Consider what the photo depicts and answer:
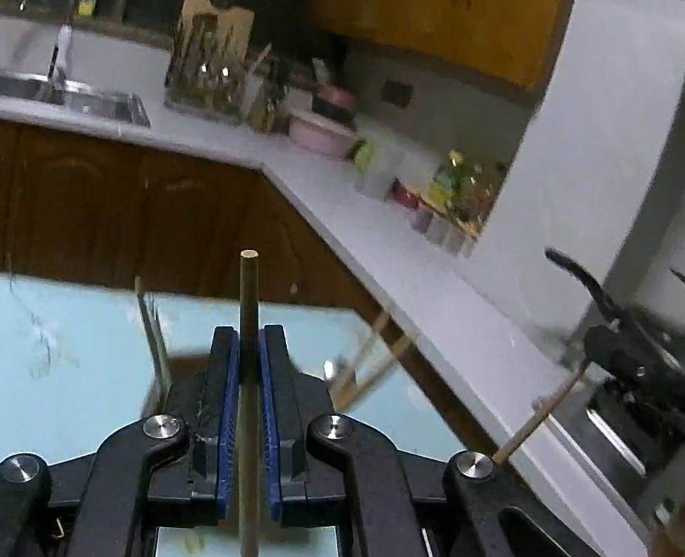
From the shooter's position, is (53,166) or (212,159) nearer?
(53,166)

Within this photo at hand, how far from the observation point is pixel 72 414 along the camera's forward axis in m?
0.387

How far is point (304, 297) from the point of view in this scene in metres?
1.077

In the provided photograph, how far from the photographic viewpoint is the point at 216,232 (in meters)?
1.395

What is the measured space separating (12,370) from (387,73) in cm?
174.7

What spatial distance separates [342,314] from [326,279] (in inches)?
8.17

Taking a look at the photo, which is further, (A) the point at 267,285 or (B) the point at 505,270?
(A) the point at 267,285

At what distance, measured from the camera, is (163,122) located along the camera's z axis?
50.54 inches

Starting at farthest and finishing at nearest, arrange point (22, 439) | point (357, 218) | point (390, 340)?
1. point (357, 218)
2. point (390, 340)
3. point (22, 439)

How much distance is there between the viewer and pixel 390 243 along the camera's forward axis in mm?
1106

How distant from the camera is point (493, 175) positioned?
129.0cm

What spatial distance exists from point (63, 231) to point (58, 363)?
89.8 cm

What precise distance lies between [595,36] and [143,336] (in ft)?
3.444

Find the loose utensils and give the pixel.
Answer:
[153, 338]

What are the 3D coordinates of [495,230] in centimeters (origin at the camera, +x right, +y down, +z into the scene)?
(36.4, -10.2, 103.9)

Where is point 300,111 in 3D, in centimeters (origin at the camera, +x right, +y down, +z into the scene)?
(-15.0, -64.3, 169.4)

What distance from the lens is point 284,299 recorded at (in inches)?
45.21

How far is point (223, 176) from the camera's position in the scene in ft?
4.272
